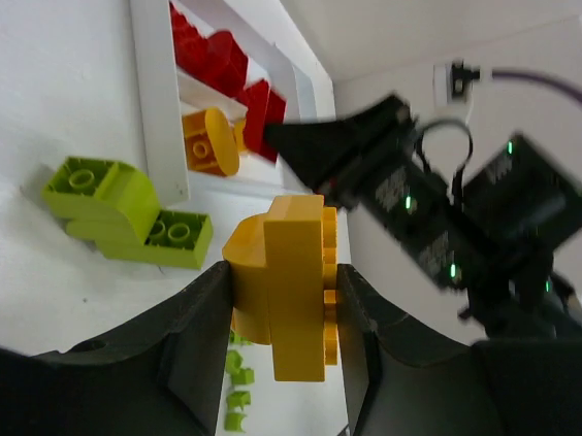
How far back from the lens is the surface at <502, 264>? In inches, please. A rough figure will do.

11 in

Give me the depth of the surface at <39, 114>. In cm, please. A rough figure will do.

24 cm

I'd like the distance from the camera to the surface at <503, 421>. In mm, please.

37 mm

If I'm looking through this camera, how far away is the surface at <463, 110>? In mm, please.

325 mm

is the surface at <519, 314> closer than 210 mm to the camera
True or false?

False

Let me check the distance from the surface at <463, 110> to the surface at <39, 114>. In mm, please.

302 mm

